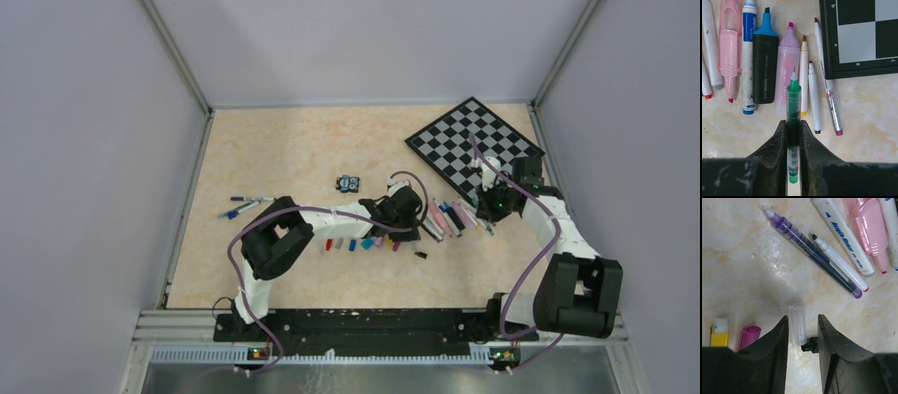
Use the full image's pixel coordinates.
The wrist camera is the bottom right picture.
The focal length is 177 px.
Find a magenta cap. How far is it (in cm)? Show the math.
Location: (749, 337)
Edge pixels: (738, 341), (760, 328)
Size in pixels = √((760 − 738)² + (341 − 328)²) = 26 px
True size ≈ 2.0 cm
Depth = focal length × true size ÷ size in pixels = 177 × 2.0 ÷ 26 = 13.6 cm
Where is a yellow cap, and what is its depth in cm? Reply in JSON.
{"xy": [719, 335], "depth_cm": 12.2}
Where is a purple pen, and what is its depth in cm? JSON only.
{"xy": [812, 253], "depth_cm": 13.6}
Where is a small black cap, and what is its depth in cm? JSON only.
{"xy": [809, 345], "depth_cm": 17.5}
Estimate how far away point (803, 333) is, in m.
0.171
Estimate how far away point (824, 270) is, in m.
0.157
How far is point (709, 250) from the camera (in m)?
0.110
